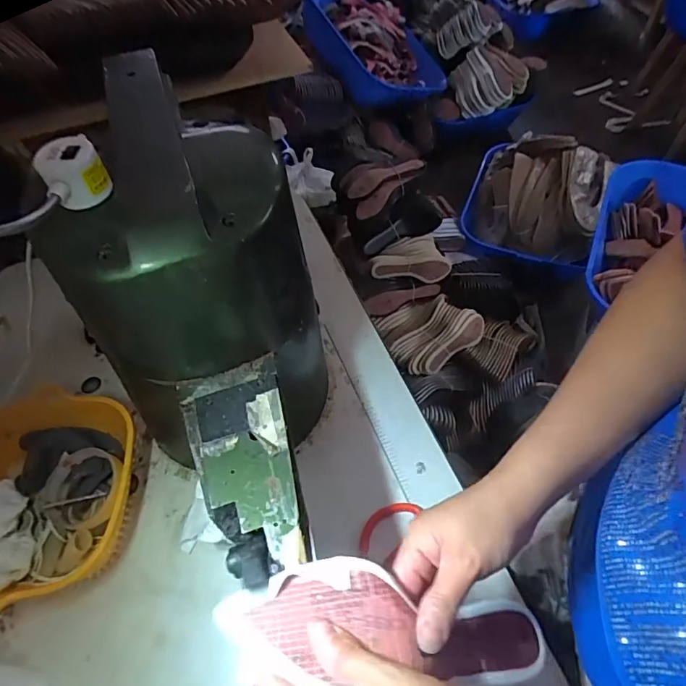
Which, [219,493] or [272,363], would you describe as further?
[272,363]

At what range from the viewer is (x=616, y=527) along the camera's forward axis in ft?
1.014

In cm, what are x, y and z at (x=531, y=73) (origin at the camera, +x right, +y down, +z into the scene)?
(84.7, -121.1, 216.9)

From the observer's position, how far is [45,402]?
0.537 meters

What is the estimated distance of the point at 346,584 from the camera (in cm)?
31.5

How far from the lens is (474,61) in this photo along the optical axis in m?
2.088

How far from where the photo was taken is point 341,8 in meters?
1.910

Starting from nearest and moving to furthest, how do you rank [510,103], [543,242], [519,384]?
[519,384]
[543,242]
[510,103]

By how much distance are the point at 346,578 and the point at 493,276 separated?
1329 mm

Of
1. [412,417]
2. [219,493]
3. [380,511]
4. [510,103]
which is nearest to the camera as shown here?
[219,493]

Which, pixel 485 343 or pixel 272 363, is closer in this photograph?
pixel 272 363

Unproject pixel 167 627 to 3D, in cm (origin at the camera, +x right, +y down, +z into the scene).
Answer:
(-17.4, 28.2, 47.8)

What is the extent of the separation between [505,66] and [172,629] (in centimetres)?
237.9

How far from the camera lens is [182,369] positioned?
1.414 feet

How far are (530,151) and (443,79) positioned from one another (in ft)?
2.073

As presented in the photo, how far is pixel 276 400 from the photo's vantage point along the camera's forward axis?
408mm

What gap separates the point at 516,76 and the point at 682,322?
2197 mm

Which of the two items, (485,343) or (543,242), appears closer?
(485,343)

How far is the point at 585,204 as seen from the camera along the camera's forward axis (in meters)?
1.602

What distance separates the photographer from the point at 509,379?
1.348 m

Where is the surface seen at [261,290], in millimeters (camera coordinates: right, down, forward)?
(-67, -43, 397)

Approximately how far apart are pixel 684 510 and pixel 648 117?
262.3 centimetres

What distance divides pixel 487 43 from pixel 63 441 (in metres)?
2.333
